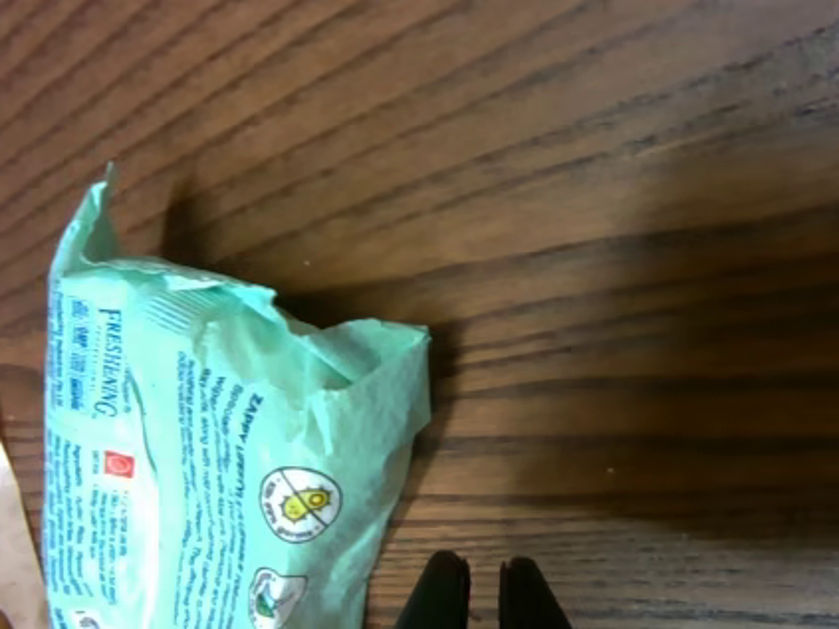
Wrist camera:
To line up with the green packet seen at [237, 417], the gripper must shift left.
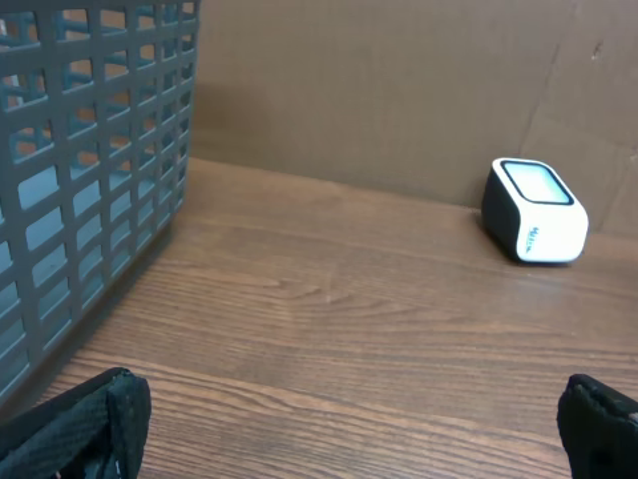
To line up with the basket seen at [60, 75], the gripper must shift left.
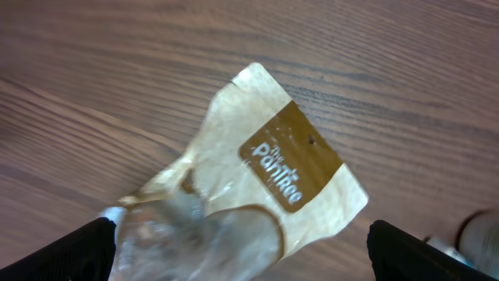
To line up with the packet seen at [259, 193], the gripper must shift right.
